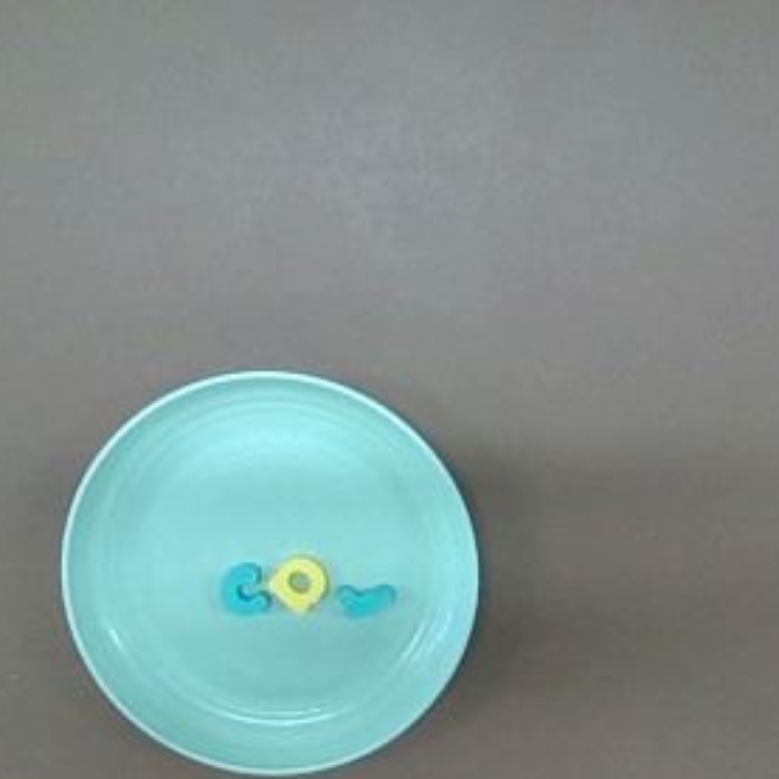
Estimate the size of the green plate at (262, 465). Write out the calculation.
Real size: about 19.7 cm
Opposite edges: (63, 572), (476, 572)
Size in the image = 476 - 63 = 413 px
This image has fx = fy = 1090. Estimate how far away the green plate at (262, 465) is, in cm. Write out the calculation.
Distance = focal length * real size / size in the image = 1090 * 19.7 / 413 = 52.0 cm
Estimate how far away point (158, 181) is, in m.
0.514
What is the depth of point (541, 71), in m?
0.507
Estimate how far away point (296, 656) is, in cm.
54.3
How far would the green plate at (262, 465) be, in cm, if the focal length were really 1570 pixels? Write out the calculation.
Distance = focal length * real size / size in the image = 1570 * 19.7 / 413 = 74.9 cm
